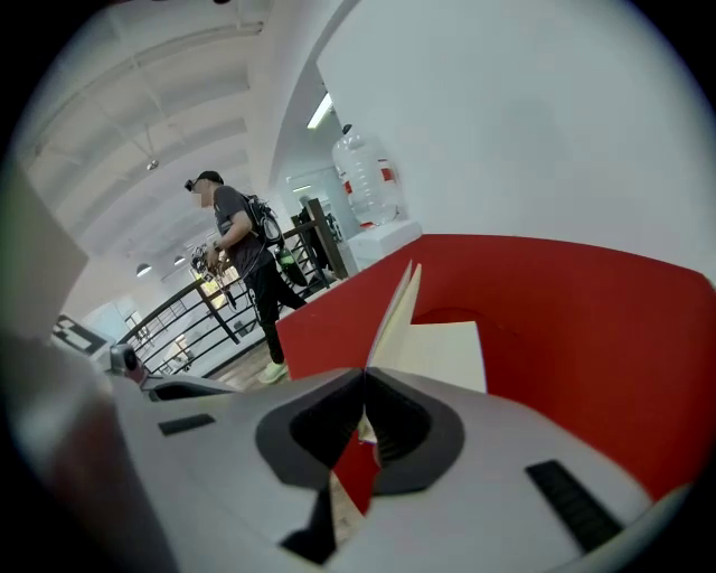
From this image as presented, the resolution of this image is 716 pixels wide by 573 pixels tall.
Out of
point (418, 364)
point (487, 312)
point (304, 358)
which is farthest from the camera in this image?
point (304, 358)

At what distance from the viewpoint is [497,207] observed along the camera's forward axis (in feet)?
1.569

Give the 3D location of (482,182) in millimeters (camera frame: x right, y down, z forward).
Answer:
(436, -365, 473)

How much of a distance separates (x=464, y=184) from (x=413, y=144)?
0.286 metres

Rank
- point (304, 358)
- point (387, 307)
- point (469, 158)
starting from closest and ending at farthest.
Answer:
point (304, 358) → point (387, 307) → point (469, 158)

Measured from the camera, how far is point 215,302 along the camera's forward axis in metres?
1.608

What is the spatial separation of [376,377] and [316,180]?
5.202 m

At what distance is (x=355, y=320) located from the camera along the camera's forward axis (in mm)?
401

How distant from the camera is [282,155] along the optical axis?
2058mm

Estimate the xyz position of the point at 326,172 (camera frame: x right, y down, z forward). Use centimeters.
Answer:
(-99.7, -317.8, 423.4)

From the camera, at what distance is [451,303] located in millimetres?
332

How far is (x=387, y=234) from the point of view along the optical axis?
0.727 m

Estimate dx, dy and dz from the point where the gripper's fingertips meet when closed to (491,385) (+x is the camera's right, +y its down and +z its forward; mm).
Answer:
(176, 78, 60)

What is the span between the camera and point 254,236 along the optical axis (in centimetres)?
107.0

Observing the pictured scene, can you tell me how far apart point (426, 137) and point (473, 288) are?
2.072 ft

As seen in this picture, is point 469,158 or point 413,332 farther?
point 469,158

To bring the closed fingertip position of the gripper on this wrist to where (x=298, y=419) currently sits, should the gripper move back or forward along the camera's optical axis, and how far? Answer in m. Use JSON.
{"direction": "back", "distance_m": 0.055}

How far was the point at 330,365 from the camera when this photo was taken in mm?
300

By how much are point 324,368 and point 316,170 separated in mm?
5175

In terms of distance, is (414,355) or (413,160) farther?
(413,160)

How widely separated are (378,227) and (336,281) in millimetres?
1785

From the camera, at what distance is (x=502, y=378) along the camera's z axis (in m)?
0.166

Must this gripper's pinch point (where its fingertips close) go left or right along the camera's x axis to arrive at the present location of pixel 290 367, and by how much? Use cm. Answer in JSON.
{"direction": "left", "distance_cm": 14.6}

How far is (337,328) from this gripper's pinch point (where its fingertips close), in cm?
30.2

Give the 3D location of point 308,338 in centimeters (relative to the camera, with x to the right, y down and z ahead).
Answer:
(-13.2, 13.5, 39.9)

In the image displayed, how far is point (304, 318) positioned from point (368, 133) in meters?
0.835

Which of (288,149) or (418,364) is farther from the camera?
(288,149)
